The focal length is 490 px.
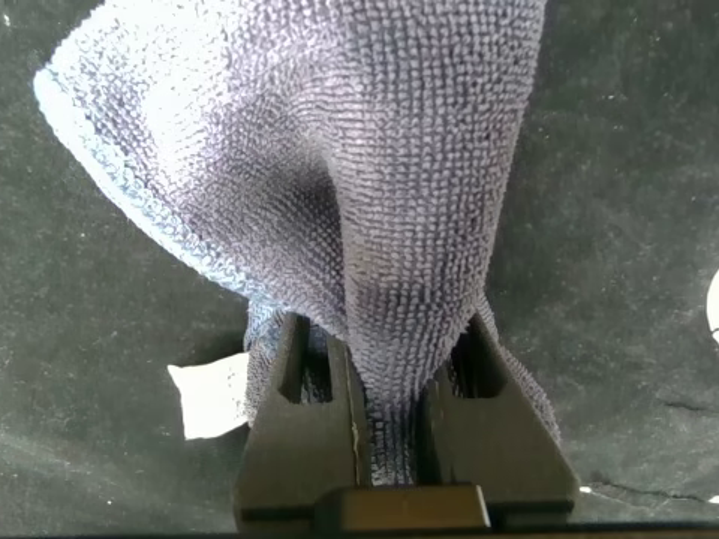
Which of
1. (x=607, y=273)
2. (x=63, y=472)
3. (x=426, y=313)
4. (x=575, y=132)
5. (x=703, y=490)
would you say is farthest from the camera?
(x=703, y=490)

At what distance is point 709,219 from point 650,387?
6.6cm

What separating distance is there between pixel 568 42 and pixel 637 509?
0.203 metres

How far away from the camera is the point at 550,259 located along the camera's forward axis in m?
0.139

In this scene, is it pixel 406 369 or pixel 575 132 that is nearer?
pixel 406 369

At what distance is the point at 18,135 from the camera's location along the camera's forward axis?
10.6 cm

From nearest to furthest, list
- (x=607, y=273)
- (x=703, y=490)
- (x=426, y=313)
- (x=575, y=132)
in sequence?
(x=426, y=313)
(x=575, y=132)
(x=607, y=273)
(x=703, y=490)

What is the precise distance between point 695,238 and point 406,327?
0.335ft

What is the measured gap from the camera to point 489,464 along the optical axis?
7.2cm

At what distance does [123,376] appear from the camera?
0.149m

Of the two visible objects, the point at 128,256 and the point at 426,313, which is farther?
the point at 128,256

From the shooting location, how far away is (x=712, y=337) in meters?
0.162

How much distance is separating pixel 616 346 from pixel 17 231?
0.179m

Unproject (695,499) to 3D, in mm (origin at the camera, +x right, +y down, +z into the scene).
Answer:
(144, 98, 215)

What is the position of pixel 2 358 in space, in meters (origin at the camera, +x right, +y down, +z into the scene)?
(-0.109, 0.027, 0.140)

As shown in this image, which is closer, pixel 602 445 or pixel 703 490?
pixel 602 445

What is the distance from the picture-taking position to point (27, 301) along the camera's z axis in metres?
0.130

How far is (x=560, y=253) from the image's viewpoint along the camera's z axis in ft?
0.454

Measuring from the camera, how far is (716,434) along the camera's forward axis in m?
0.191

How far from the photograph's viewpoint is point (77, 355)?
0.467ft

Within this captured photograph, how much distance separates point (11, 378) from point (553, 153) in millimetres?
171

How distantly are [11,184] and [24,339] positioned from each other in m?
0.051

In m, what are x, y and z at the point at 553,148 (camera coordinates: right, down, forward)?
(0.047, -0.029, 0.121)
